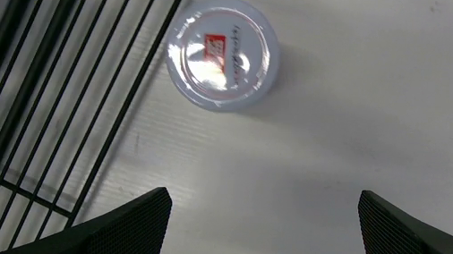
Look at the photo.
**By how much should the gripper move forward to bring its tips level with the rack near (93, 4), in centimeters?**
17.1 cm

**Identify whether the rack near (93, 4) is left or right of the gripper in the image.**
left

